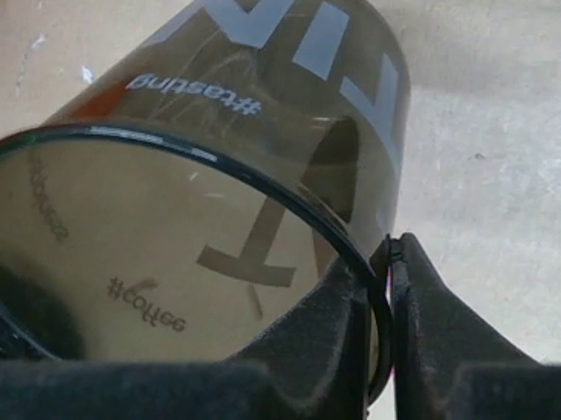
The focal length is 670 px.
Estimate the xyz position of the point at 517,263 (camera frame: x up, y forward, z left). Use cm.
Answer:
(-2.1, 24.3, -9.0)

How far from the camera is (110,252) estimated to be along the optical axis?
0.537ft

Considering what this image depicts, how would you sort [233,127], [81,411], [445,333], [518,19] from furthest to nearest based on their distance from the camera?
[518,19]
[233,127]
[445,333]
[81,411]

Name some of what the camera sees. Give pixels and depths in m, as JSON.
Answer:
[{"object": "dark takeout cup", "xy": [187, 182], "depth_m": 0.172}]

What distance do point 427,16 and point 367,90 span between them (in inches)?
3.20

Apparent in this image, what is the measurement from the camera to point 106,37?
25.7cm

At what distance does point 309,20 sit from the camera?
5.83 inches

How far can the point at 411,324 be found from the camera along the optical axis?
91mm

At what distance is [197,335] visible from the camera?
16.4cm

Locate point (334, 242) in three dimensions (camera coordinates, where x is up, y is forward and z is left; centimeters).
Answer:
(-0.5, 11.2, -0.9)

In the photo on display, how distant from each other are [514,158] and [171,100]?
14.7cm

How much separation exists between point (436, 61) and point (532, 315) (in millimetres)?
108

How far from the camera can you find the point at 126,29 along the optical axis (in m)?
0.253

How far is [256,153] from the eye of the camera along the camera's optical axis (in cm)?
11.0

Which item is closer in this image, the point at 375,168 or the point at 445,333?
the point at 445,333

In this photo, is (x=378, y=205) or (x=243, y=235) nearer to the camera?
(x=378, y=205)

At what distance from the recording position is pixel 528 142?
220mm

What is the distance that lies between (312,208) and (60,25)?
18.8cm
